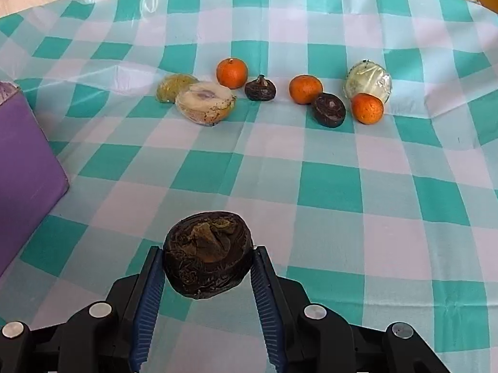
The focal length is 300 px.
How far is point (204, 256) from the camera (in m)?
0.11
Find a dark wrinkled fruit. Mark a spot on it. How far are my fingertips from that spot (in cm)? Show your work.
Where the fingertips would meet: pixel (209, 264), depth ≈ 12.9 cm
Dark wrinkled fruit: pixel (208, 261), depth ≈ 11.0 cm
Forward = object depth - fingertip depth = 11.0 - 12.9 = -1.9 cm
Right of the fingertips ≈ -0.1 cm
Down from the fingertips ≈ -0.7 cm
Total distance = sqrt(forward^2 + right^2 + down^2) = sqrt((-1.9)^2 + (-0.1)^2 + (-0.7)^2) = 2.0 cm
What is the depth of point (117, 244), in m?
0.23
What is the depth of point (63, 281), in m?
0.21
